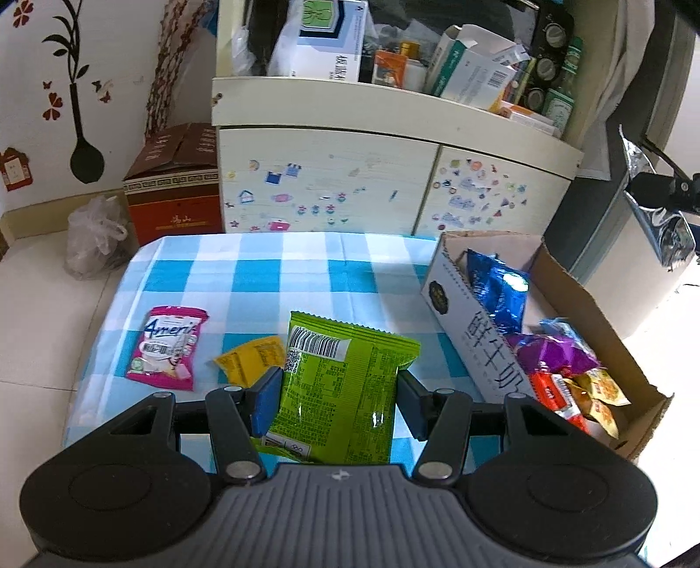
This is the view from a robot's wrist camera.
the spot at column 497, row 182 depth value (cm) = 40.9
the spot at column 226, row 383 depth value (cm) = 26.6
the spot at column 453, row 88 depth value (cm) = 30.9
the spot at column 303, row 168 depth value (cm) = 36.2
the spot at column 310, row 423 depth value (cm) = 13.8
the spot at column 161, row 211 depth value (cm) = 53.5
